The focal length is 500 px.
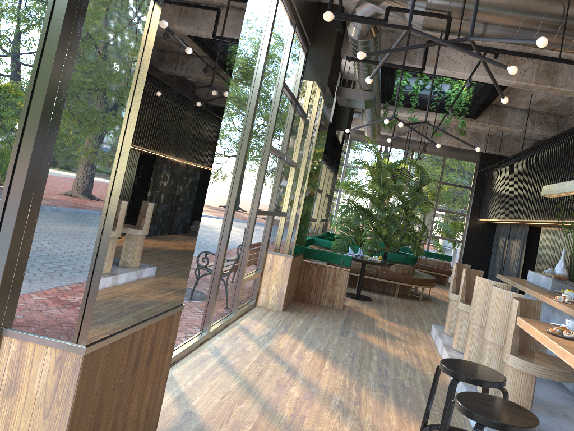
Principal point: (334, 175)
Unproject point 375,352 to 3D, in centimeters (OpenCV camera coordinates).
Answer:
(48, 205, 577)

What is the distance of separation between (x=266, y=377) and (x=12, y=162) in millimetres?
2962

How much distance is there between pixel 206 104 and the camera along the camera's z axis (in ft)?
9.33

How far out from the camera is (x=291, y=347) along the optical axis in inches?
210

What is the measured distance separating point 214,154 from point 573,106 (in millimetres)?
8817

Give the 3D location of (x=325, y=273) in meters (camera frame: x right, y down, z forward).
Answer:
(-0.14, 1.55, 7.91)

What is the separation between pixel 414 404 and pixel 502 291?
1.26 metres

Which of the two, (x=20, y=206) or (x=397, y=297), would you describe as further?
(x=397, y=297)

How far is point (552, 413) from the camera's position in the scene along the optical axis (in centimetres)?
437

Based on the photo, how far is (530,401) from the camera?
3595 millimetres

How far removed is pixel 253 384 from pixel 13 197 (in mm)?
2670

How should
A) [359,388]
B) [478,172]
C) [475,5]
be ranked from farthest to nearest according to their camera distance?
[478,172]
[359,388]
[475,5]

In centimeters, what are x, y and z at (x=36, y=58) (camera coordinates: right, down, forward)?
(-125, -49, 208)

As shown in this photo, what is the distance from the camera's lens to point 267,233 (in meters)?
6.97

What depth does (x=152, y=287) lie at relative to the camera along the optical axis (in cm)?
258

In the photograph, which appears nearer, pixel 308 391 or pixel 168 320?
pixel 168 320

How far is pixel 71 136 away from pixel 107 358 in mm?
1002

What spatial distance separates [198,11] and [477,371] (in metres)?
2.69

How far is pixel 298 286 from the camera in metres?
7.93

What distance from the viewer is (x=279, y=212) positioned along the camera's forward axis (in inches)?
277

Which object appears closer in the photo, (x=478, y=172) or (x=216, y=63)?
(x=216, y=63)

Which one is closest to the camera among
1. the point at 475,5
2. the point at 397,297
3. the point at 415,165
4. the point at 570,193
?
the point at 475,5

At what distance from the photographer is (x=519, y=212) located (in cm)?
1050
